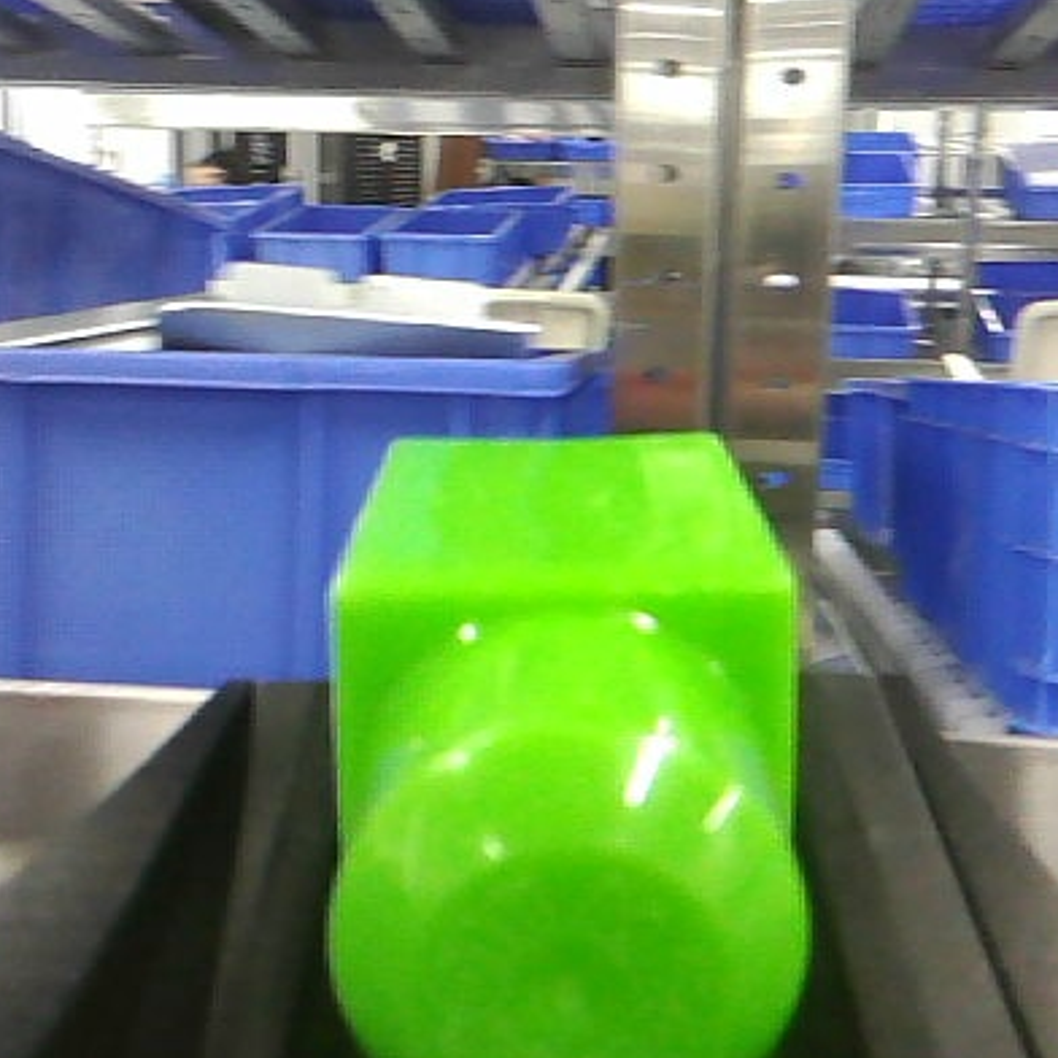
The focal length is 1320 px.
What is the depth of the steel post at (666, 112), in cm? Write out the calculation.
Actual size ≈ 5.0 cm
Edges: (616, 111), (721, 115)
Apparent size = √((721 − 616)² + (115 − 111)²) = 105 px
Distance = focal length × actual size / apparent size = 1320 × 5.0 / 105 = 62.9 cm
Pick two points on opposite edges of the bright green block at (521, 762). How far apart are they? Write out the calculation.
Actual size ≈ 3.1 cm
Edges: (338, 762), (794, 762)
Apparent size = 794 − 338 = 456 px
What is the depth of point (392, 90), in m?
1.33
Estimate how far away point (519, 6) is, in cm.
124.6
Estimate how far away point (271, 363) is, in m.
0.55
